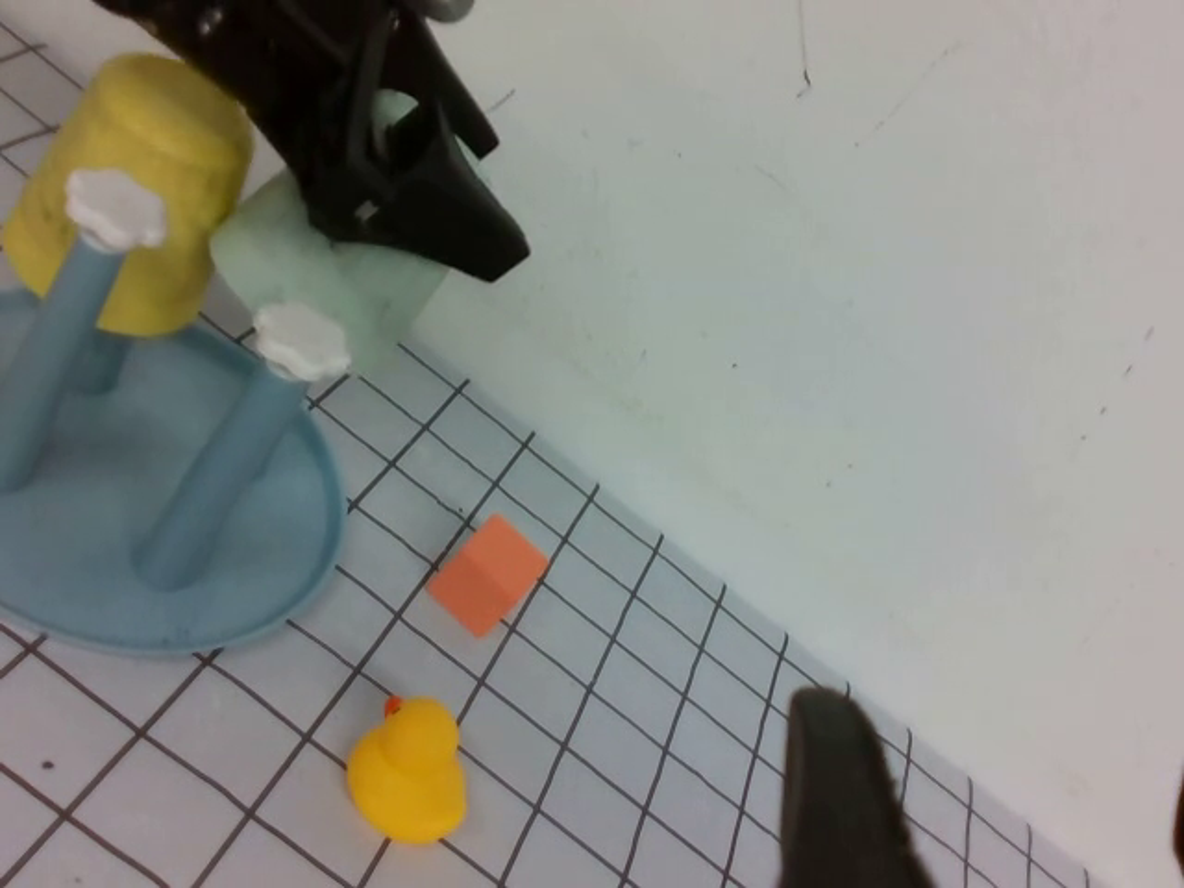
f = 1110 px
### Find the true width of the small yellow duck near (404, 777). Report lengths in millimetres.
40 mm.

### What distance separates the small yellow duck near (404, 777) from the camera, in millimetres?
386 mm.

